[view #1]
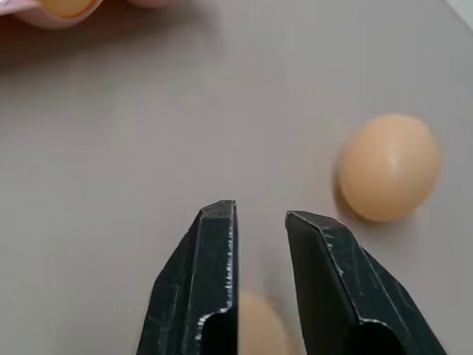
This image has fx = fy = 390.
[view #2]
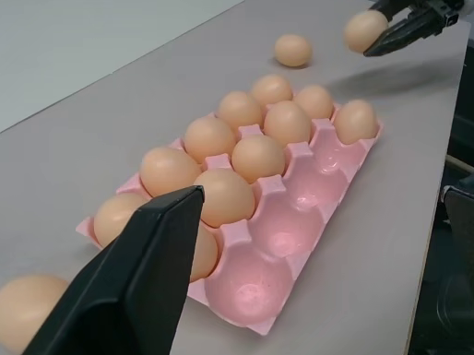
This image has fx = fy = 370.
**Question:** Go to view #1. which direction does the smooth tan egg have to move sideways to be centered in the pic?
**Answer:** left

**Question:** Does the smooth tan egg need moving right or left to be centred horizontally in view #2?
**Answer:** left

